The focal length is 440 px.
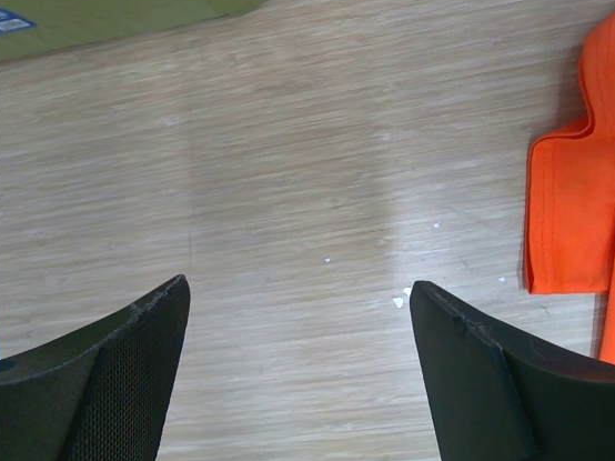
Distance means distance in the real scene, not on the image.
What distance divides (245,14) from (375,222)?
0.176m

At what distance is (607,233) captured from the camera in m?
0.292

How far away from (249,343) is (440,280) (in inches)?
5.88

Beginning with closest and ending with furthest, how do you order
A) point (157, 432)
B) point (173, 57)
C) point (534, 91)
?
point (157, 432), point (534, 91), point (173, 57)

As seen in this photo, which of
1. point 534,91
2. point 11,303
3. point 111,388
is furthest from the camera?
point 11,303

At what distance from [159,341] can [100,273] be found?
25.4 cm

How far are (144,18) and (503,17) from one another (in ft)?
0.770

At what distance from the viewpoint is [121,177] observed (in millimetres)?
334

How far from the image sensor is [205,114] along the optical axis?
32.2 centimetres

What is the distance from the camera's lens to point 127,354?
0.097 meters

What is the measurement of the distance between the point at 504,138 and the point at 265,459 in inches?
11.68

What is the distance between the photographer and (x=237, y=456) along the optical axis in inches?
13.35

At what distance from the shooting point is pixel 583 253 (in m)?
0.294

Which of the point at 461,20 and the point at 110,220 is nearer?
the point at 461,20

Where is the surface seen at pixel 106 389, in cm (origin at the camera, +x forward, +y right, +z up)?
(8.7, -4.0, -3.2)

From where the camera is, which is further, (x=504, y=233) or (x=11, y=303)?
(x=11, y=303)

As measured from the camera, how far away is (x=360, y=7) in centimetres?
30.3

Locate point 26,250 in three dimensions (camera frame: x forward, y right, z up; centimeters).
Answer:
(34.8, -22.5, -1.6)

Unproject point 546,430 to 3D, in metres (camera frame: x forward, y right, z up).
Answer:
(0.067, 0.038, -0.031)

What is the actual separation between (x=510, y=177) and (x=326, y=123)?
13.3 centimetres

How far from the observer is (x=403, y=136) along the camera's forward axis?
0.306m

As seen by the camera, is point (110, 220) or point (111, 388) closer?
point (111, 388)

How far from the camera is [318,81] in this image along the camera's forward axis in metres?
0.310
